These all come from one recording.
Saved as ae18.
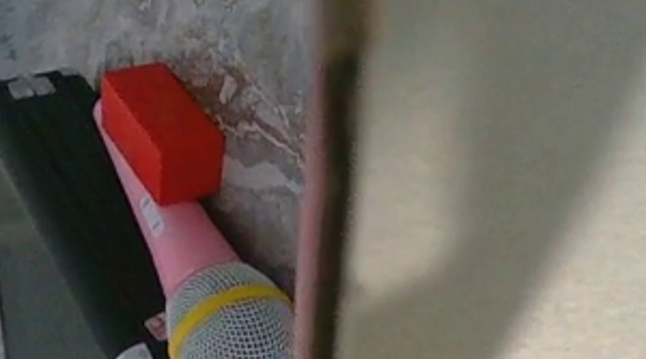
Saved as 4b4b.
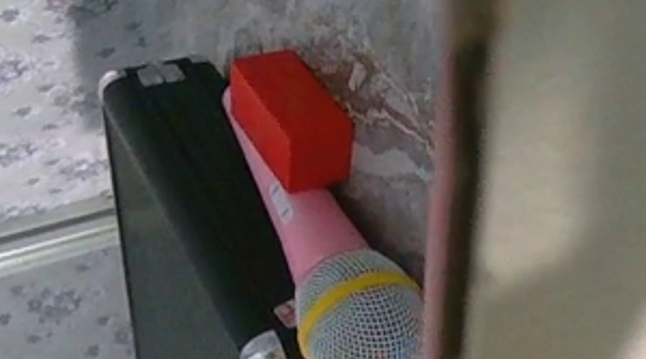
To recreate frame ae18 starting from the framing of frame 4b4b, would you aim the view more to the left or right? Right
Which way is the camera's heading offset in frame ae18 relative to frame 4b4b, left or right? Right
